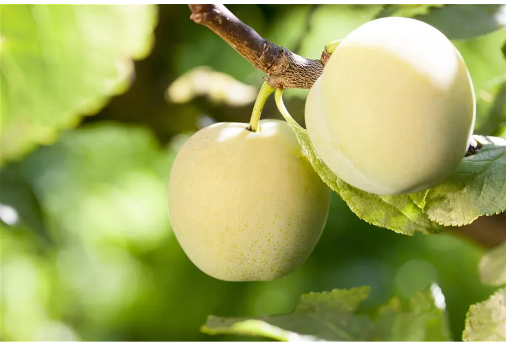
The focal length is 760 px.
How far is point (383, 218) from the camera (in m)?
0.180
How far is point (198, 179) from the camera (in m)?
0.198
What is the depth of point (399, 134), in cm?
15.1
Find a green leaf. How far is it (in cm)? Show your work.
Location: (305, 320)
Opposite edges: (201, 330), (369, 318)
Size in pixels = sqrt((369 - 201)**2 + (330 - 318)**2) = 168 px
True size ~ 4.6 cm
Depth = focal length * true size / size in pixels = 760 * 4.6 / 168 = 20.8 cm
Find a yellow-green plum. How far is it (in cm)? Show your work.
Location: (393, 108)
Opposite edges: (368, 191), (417, 20)
Size in pixels = sqrt((417 - 368)**2 + (191 - 20)**2) = 178 px
True size ~ 3.6 cm
Depth = focal length * true size / size in pixels = 760 * 3.6 / 178 = 15.4 cm
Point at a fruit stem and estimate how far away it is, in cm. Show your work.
Location: (259, 106)
Opposite edges: (250, 131), (268, 83)
Size in pixels = sqrt((268 - 250)**2 + (131 - 83)**2) = 51 px
True size ~ 1.4 cm
Depth = focal length * true size / size in pixels = 760 * 1.4 / 51 = 20.9 cm
